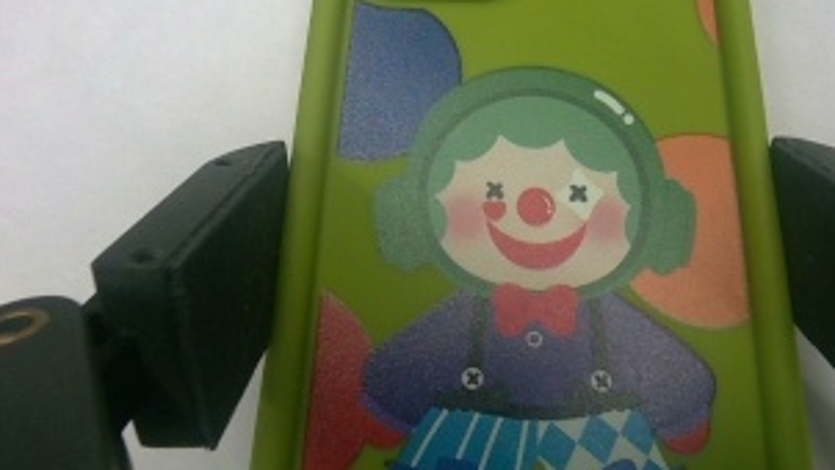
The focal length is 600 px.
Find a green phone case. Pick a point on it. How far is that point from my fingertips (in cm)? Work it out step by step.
Where the fingertips would meet: pixel (530, 222), depth ≈ 11.2 cm
Green phone case: pixel (535, 363), depth ≈ 7.8 cm
Forward = object depth - fingertip depth = 7.8 - 11.2 = -3.4 cm
Right of the fingertips ≈ -0.2 cm
Down from the fingertips ≈ 1.6 cm
Total distance = √(forward² + right² + down²) = √((-3.4)² + (-0.2)² + 1.6²) = 3.8 cm
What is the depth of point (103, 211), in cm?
11.0
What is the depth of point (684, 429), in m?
0.075
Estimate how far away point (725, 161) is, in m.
0.086
